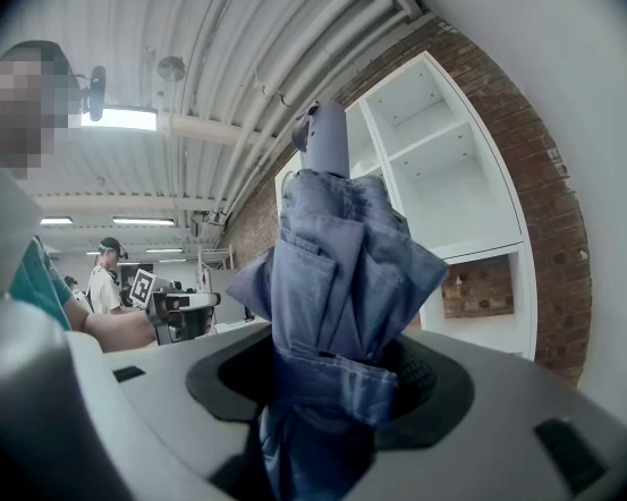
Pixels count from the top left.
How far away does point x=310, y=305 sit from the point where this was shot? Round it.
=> approximately 8 centimeters
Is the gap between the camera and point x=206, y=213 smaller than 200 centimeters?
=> no
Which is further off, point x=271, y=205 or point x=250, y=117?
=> point x=271, y=205
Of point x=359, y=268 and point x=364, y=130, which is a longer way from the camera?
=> point x=364, y=130
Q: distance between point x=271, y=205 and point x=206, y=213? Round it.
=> approximately 259 centimeters
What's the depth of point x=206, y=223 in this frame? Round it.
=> approximately 356 centimeters
